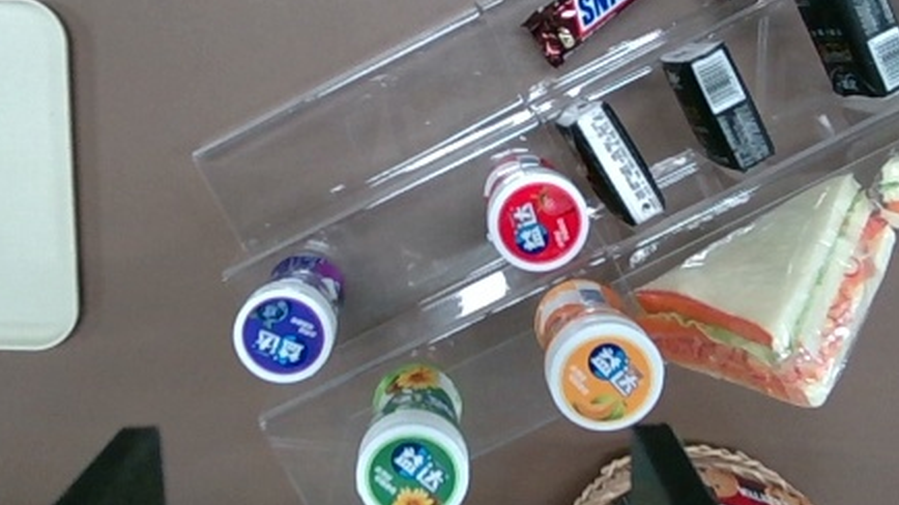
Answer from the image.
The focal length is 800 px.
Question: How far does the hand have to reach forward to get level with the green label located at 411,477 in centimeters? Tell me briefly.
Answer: Close to 21.6cm.

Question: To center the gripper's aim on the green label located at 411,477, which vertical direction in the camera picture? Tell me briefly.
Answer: Looks like down.

